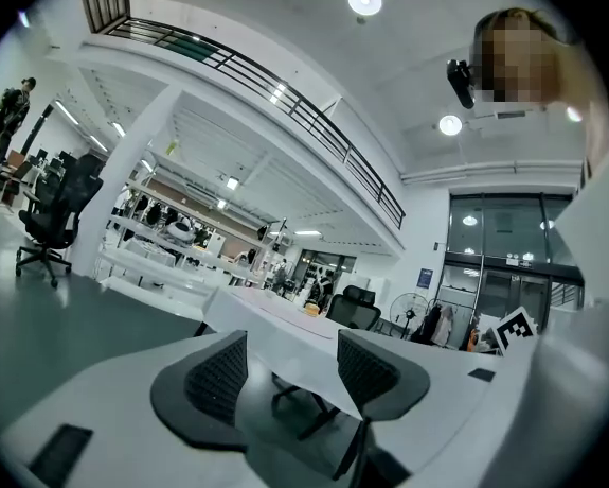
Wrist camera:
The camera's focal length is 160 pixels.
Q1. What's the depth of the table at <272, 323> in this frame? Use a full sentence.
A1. The camera is separated from the table at <272, 323> by 69.6 cm.

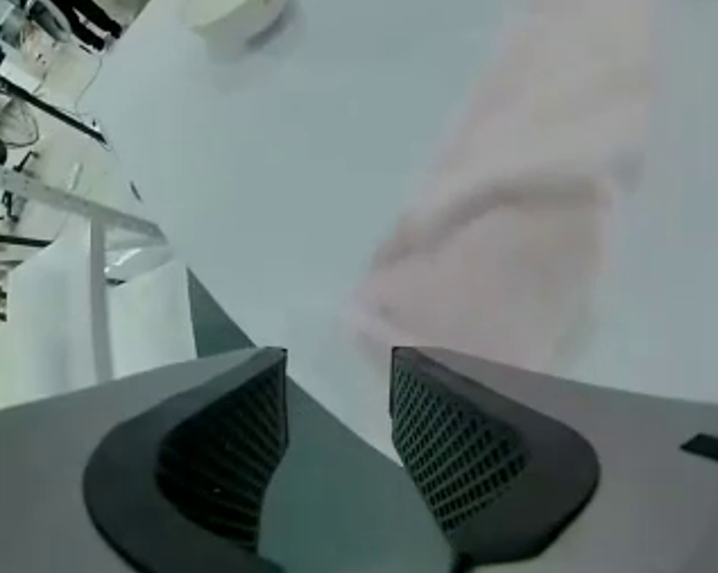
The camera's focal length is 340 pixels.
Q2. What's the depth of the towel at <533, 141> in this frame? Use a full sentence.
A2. The camera is separated from the towel at <533, 141> by 15.3 cm.

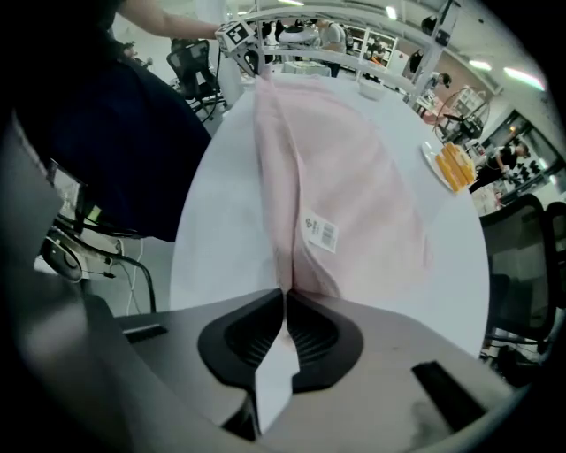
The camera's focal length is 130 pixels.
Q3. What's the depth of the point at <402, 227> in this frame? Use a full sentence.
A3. The camera is separated from the point at <402, 227> by 15.1 cm.

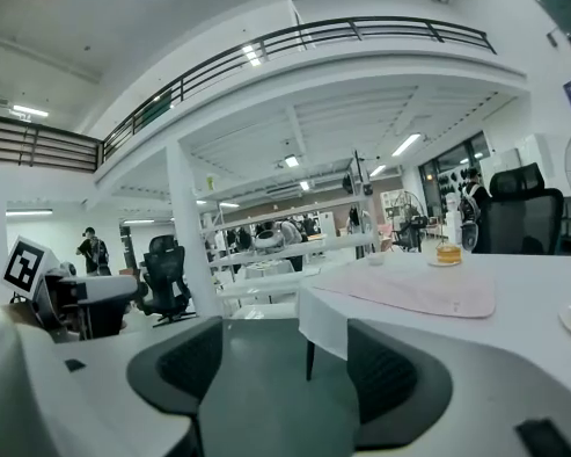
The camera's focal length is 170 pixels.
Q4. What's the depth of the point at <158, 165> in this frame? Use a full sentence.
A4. The camera is separated from the point at <158, 165> by 243.6 cm.

